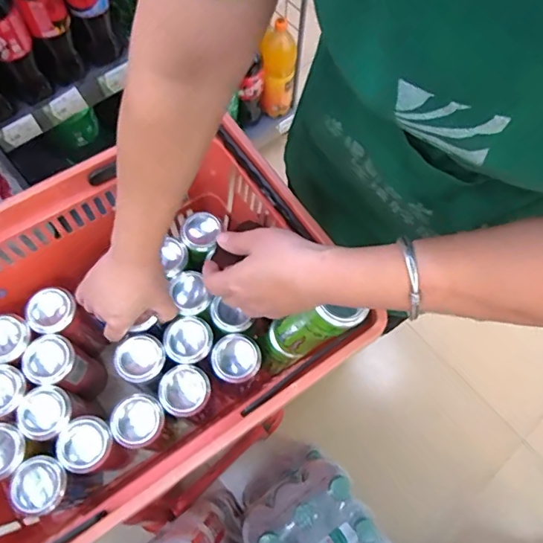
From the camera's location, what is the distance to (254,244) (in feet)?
1.235

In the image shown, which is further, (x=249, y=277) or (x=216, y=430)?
(x=216, y=430)

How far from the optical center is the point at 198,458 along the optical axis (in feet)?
1.301

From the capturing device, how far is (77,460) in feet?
1.561

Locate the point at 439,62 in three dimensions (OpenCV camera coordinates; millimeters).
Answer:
(64, -79, 176)

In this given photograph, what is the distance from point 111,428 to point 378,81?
1.450ft

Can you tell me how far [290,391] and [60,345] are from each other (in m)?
0.280

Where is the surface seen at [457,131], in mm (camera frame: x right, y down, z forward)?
(82, -62, 205)

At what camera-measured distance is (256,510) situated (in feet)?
2.403

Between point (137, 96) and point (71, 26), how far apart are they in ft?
1.925

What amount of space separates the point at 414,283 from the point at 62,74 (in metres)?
0.783

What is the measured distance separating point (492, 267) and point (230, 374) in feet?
1.058

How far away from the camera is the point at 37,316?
53.1 cm

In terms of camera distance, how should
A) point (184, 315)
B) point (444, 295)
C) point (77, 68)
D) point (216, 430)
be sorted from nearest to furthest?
point (444, 295) < point (216, 430) < point (184, 315) < point (77, 68)

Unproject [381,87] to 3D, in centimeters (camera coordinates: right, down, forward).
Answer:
(5.2, -8.7, 21.9)

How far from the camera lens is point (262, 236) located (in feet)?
1.233

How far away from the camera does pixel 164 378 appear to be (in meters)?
0.523

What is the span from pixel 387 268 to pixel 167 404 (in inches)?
12.32

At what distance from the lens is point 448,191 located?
0.369 metres

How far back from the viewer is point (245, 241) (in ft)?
1.272

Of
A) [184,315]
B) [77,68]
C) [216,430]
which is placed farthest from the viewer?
[77,68]

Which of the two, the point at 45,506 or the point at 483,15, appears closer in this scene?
the point at 483,15

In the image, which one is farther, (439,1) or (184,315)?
(184,315)
